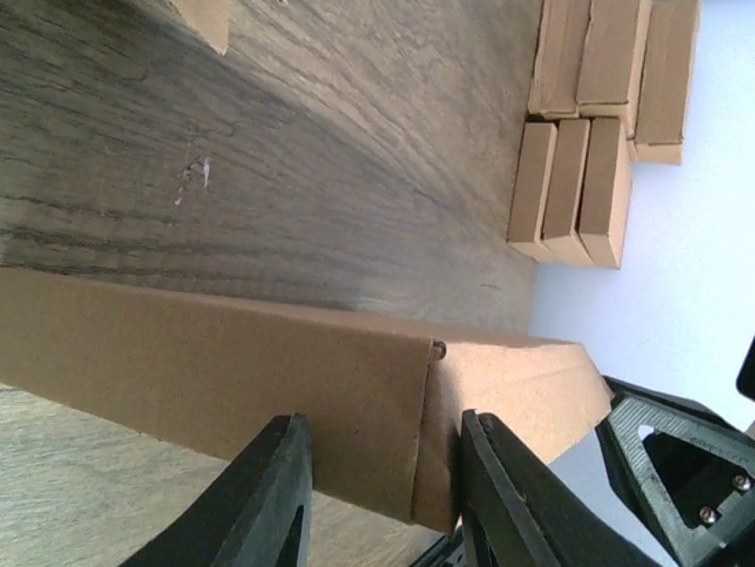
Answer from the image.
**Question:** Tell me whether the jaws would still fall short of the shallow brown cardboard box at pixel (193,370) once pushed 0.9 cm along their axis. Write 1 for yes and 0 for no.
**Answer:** 1

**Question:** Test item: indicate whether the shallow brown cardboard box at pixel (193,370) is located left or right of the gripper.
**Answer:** My answer: left.

